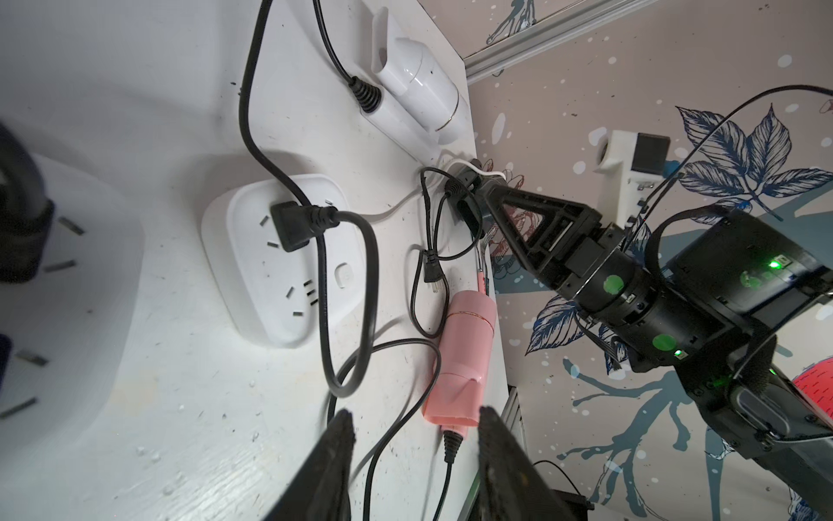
With the camera unmoved, the horizontal direction the white square power strip @ (267,281) must move in to be centred is right.
Relative to the black plug @ (302,223), the gripper is on the right.
